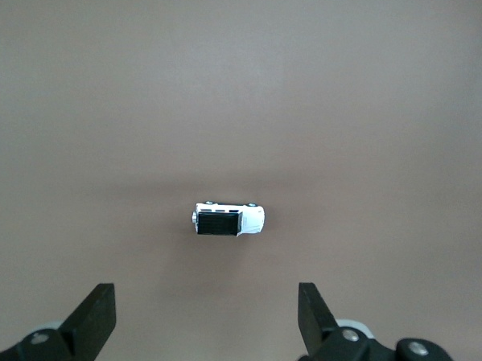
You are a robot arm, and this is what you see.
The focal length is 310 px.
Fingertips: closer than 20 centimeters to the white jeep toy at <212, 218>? No.
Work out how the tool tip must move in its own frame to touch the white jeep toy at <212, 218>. Left: 1.5 centimeters / down: 5.2 centimeters / forward: 37.7 centimeters.
